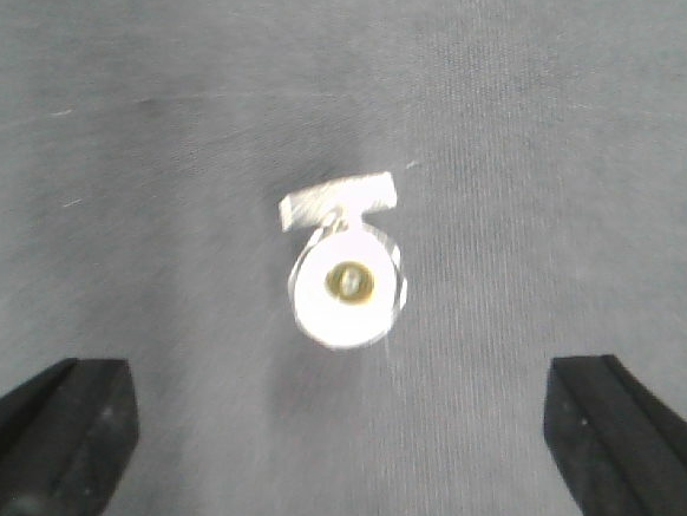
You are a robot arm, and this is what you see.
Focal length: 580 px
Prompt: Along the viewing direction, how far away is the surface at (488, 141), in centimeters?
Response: 26.4 centimeters.

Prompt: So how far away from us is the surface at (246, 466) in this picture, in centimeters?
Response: 26.6 centimeters.

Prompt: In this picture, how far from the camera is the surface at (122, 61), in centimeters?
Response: 26.7 centimeters.

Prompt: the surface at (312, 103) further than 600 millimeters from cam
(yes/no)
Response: No.

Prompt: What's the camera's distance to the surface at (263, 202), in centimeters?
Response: 26.7 centimeters.

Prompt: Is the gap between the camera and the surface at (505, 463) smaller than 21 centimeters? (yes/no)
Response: No.

